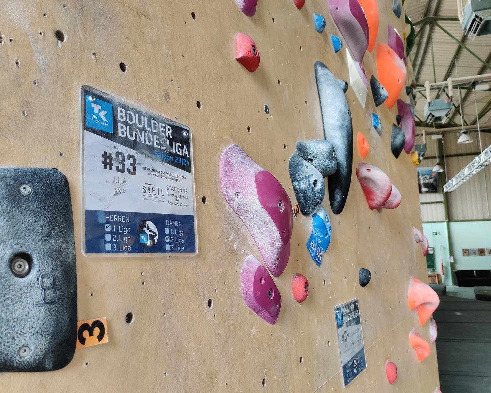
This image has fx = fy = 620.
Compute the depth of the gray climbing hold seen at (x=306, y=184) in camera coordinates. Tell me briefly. It's roughly 1.47 metres from the lens.
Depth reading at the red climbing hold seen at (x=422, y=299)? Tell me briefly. Maybe 2.34 metres.
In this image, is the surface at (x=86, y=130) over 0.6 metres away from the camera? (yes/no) Yes.
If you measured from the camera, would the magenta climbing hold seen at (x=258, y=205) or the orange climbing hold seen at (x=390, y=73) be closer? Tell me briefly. The magenta climbing hold, by the look of it.
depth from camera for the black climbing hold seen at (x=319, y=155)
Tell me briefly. About 1.51 metres.
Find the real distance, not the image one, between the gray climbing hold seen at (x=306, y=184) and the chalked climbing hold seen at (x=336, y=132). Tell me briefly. My estimate is 0.26 metres.
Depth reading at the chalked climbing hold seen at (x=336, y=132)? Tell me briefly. Roughly 1.66 metres.
